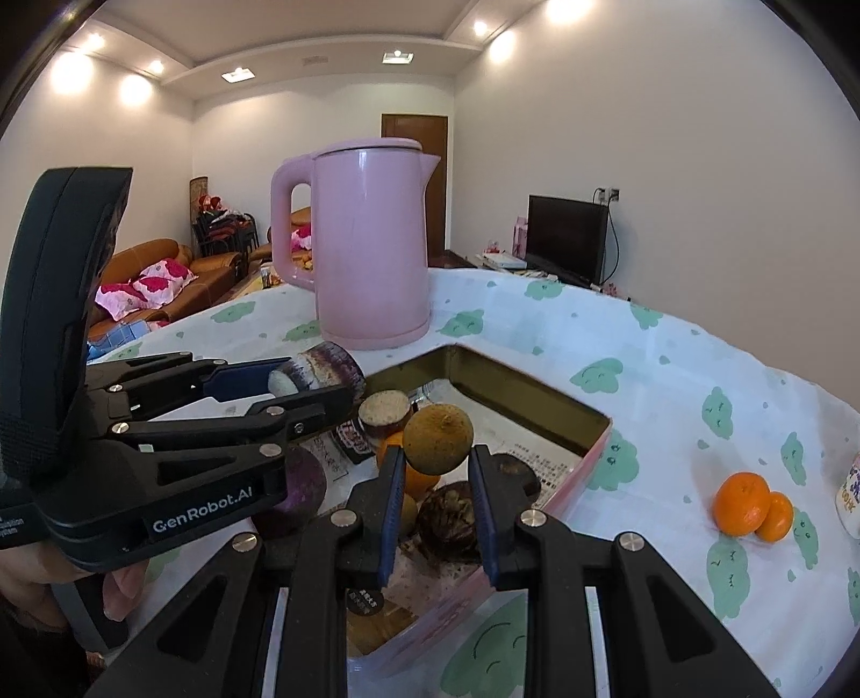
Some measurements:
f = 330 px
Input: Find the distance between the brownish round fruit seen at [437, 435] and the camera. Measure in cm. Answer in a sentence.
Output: The brownish round fruit seen at [437, 435] lies at roughly 11.3cm from the camera.
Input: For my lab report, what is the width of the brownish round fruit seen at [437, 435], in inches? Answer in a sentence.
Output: Measured across, the brownish round fruit seen at [437, 435] comes to 1.0in.
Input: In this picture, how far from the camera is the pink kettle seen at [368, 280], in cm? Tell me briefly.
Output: The pink kettle seen at [368, 280] sits 32.8cm from the camera.
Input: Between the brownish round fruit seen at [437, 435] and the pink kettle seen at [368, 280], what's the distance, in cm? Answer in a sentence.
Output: The segment joining the brownish round fruit seen at [437, 435] and the pink kettle seen at [368, 280] has a length of 25.3cm.
